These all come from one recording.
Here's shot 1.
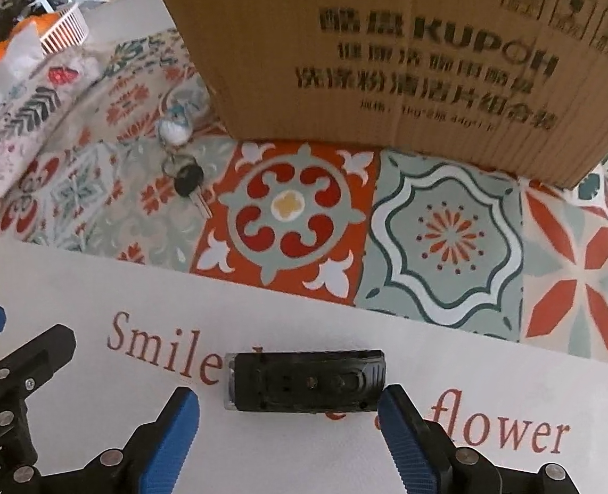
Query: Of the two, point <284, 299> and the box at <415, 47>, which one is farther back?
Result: point <284, 299>
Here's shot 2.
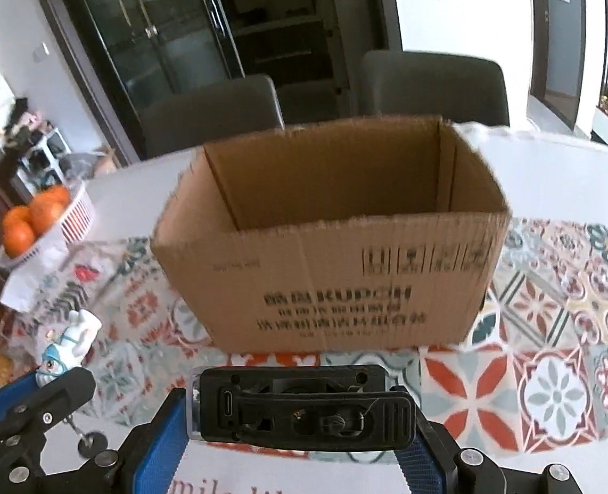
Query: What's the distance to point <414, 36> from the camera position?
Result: roughly 110.8 cm
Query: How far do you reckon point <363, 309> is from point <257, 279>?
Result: roughly 8.0 cm
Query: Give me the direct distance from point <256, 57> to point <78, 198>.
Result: roughly 307.4 cm
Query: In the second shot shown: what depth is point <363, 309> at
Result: roughly 23.3 cm
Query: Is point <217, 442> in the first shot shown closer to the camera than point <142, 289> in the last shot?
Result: yep
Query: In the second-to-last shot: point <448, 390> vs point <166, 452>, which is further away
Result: point <448, 390>
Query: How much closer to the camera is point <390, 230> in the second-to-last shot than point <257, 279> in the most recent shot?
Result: 4.3 cm
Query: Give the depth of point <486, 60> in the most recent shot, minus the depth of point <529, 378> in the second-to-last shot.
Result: 49.8 cm
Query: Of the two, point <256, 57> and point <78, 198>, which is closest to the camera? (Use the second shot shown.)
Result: point <78, 198>
